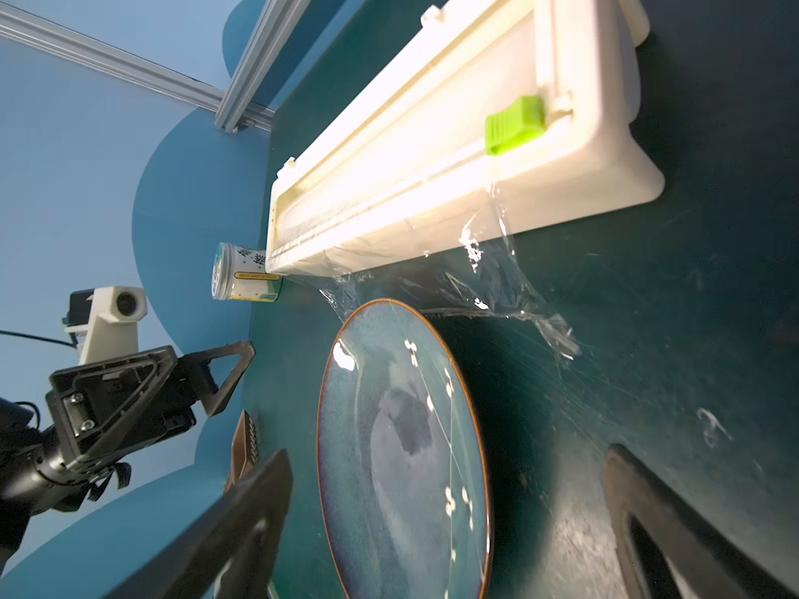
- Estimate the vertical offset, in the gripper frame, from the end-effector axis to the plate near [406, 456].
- 130 millimeters down
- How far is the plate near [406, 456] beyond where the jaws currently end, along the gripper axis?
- 112 millimeters
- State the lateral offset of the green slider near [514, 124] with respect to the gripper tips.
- 24 millimeters right
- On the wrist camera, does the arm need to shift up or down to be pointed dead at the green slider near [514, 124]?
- Up
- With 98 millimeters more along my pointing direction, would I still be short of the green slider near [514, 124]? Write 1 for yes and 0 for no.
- 0
